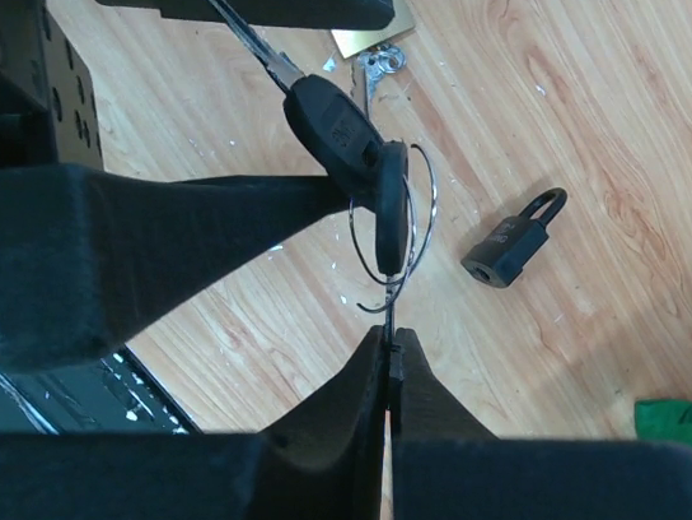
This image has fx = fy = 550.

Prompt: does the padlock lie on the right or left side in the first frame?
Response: right

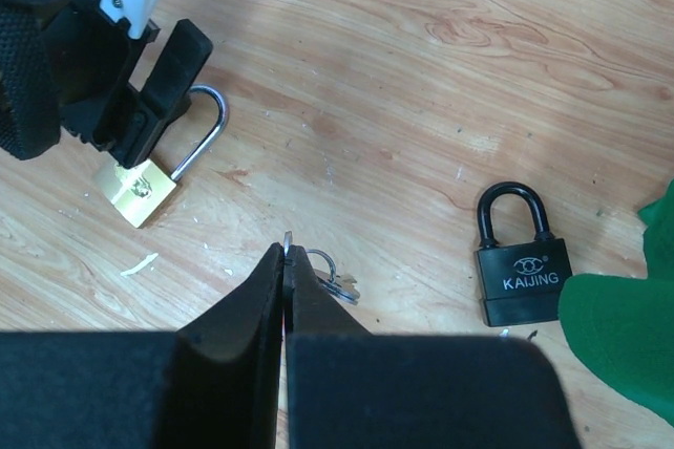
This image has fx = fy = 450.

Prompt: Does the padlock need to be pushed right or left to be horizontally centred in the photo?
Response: left

